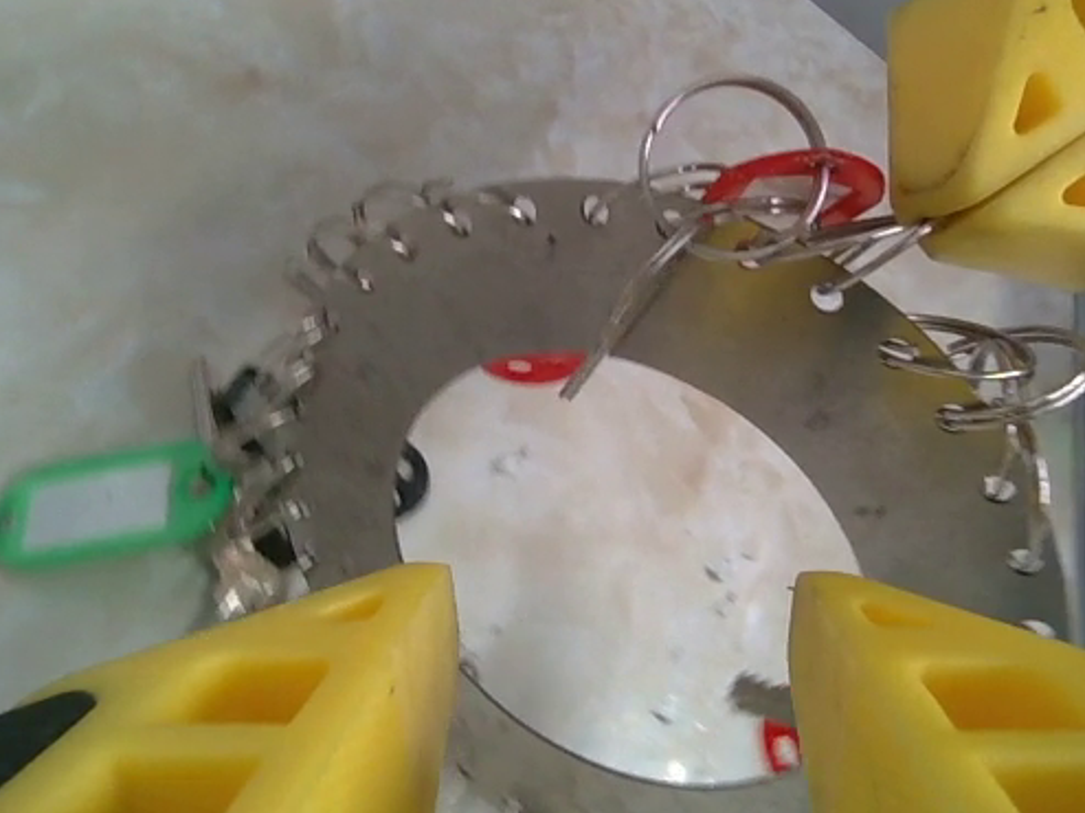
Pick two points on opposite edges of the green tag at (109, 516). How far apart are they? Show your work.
Real size: about 2.2 cm
Endpoints: (100, 456), (115, 556)
Size in the image = sqrt((115 - 100)^2 + (556 - 456)^2) = 101 px
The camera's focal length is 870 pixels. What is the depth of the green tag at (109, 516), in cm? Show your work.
Depth = focal length * real size / size in the image = 870 * 2.2 / 101 = 19.0 cm
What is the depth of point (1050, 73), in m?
0.10
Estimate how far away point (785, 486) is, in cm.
29.8
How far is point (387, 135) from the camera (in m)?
0.30
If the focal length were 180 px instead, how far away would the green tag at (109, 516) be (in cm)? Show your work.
Depth = focal length * real size / size in the image = 180 * 2.2 / 101 = 3.9 cm
